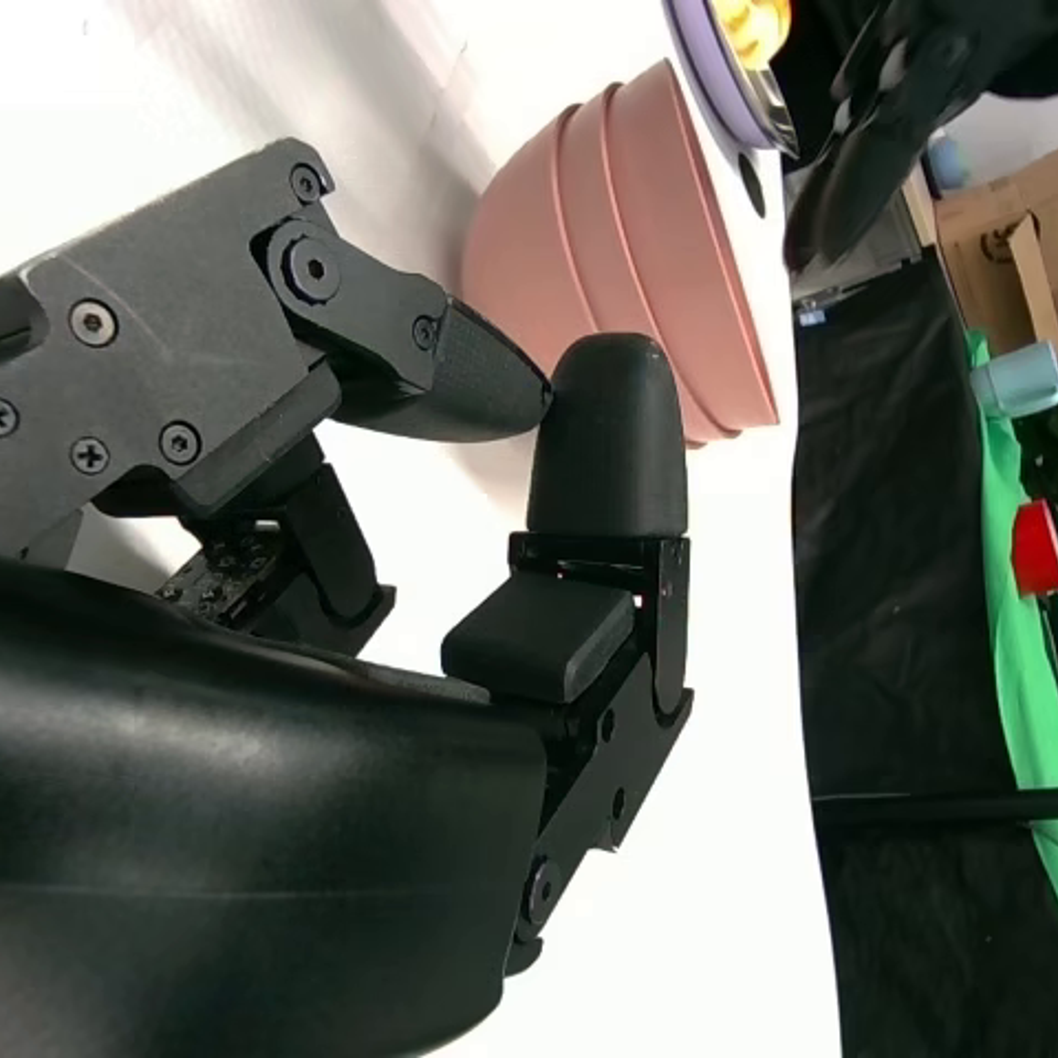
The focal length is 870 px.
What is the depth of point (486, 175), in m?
0.365
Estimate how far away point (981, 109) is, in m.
1.861
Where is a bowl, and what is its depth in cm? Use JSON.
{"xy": [668, 208], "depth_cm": 25.8}
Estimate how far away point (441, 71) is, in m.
0.353
